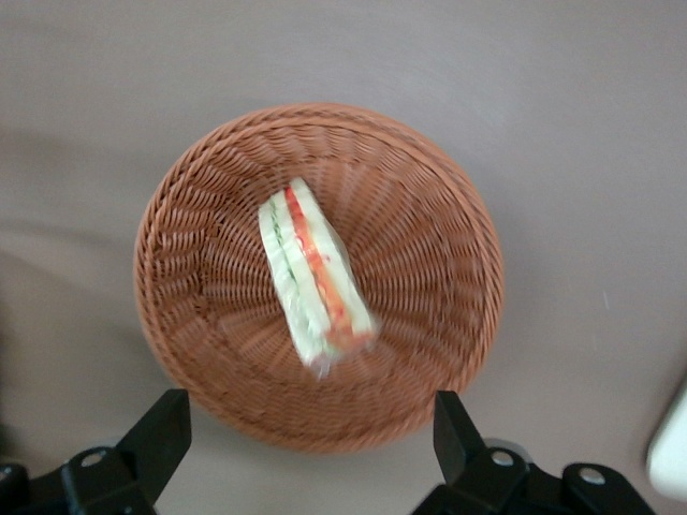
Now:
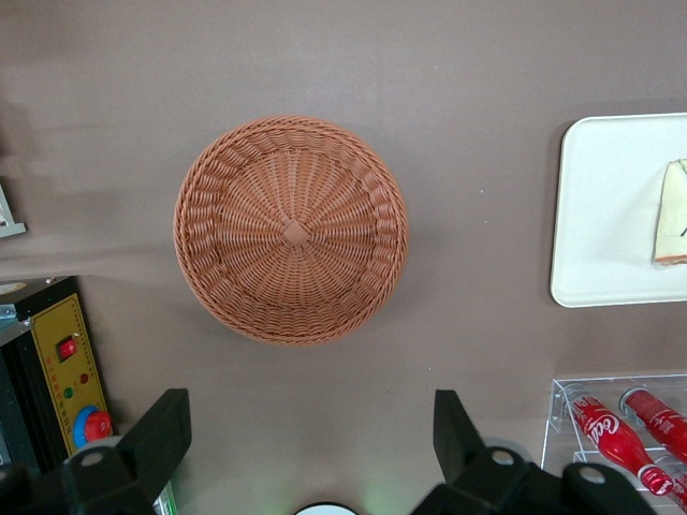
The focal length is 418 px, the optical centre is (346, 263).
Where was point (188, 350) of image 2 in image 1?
[124, 390]
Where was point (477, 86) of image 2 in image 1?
[661, 148]
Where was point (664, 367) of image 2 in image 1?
out of view
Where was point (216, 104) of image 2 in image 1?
[259, 57]
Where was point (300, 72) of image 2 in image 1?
[404, 46]
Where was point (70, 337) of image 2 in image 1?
out of view
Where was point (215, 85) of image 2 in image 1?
[266, 26]
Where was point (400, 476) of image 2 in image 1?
out of view
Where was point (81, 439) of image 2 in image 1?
out of view
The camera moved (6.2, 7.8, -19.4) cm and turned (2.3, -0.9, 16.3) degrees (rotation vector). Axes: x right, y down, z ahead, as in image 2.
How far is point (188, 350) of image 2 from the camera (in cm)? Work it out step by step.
Same point in image 1: (124, 390)
Lens distortion: small
Corrected for the turn = (124, 390) rotated by (-2.3, 0.9, -16.3) degrees = (176, 464)
Shift in y = 464 - 350 = 114 px
Pixels from centre = 464 - 263 = 201 px
Depth = (focal length × move down - pixels from centre × move ahead) / shift = (418 × 7.8 - 201 × (-19.4)) / 114 = (3260.4 - (-3899.4)) / 114 = 7159.8 / 114 = 62.8 cm
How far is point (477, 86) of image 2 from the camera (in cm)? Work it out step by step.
Same point in image 1: (661, 148)
Lens distortion: small
Corrected for the turn = (661, 148) rotated by (-2.3, 0.9, -16.3) degrees = (624, 80)
Shift in x = 624 - 477 = 147 px
Pixels from centre = 624 - 346 = 278 px
Depth = (focal length × move right - pixels from centre × move ahead) / shift = (418 × 6.2 - 278 × (-19.4)) / 147 = (2591.6 - (-5393.2)) / 147 = 7984.8 / 147 = 54.3 cm
